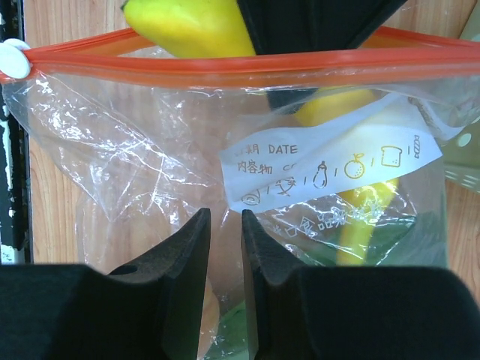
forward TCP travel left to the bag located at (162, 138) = 7 cm.
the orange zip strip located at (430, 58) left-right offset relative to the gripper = Right: 8 cm.
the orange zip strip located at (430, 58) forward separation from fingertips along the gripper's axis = 3 cm.
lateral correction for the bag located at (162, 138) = Left: 5 cm.
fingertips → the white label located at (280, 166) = 4 cm.
